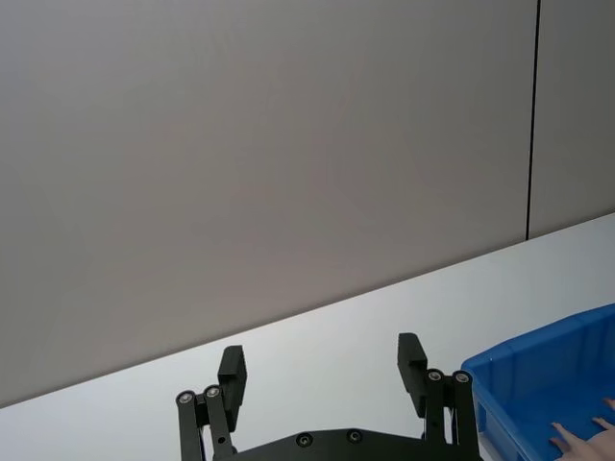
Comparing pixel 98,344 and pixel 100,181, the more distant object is pixel 98,344.
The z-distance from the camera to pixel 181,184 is 44 centimetres.
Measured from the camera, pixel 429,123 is 47 centimetres away.
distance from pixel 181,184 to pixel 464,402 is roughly 38 centimetres
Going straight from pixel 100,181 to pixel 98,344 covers 23 centimetres.
